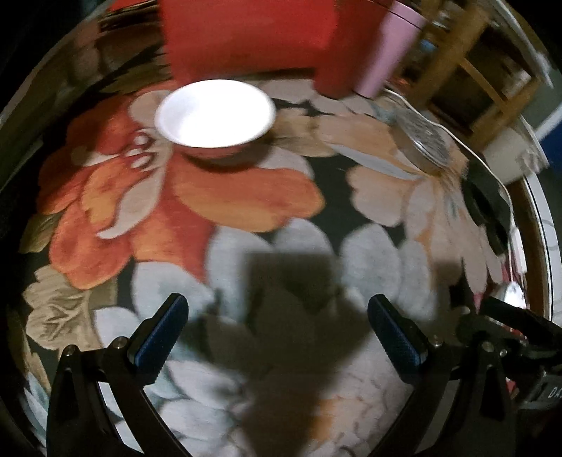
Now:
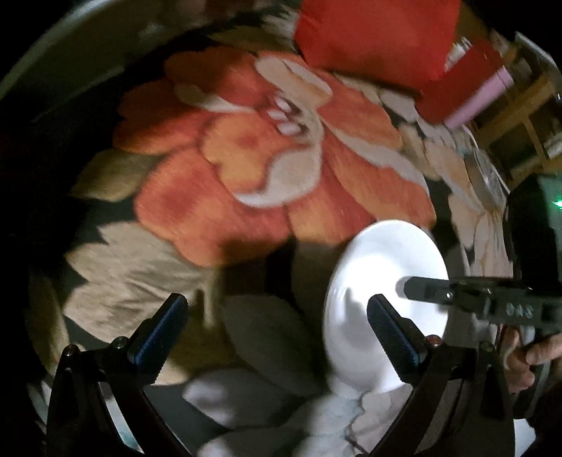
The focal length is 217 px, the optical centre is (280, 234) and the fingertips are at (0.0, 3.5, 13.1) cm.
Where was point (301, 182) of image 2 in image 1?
[142, 209]
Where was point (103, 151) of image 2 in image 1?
[32, 217]
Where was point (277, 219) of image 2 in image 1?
[122, 245]
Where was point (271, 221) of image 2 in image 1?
[118, 248]
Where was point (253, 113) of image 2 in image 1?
[116, 157]
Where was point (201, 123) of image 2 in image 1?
[83, 180]
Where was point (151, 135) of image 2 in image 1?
[56, 198]
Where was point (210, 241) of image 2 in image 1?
[84, 270]
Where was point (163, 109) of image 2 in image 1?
[63, 174]
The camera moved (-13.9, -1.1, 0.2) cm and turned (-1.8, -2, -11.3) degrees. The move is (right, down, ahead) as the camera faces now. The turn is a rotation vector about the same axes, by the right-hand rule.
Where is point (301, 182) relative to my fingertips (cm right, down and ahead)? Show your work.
Match in image 1: (142, 209)
Lens distortion: too large to triangulate
Estimated depth ≈ 18.1 cm
Right of the camera = (x - centre x) × depth / focal length = (301 - 280) × 18.1 / 217 = 1.8 cm
Down from the camera = (y - centre y) × depth / focal length = (182 - 234) × 18.1 / 217 = -4.3 cm
Offset = (right, down, depth) - fingertips = (1.8, -4.3, 18.1) - (0.0, 3.5, 13.1) = (1.8, -7.8, 5.0) cm
Between the fingers? no
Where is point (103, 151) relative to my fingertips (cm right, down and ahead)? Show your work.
Match in image 1: (32, 217)
Lens distortion: too large to triangulate
Estimated depth ≈ 14.0 cm
Right of the camera ≈ -16.4 cm
Down from the camera ≈ -7.7 cm
Offset = (right, down, depth) - fingertips = (-16.4, -7.7, 14.0) - (0.0, 3.5, 13.1) = (-16.4, -11.2, 0.9) cm
Between the fingers? no
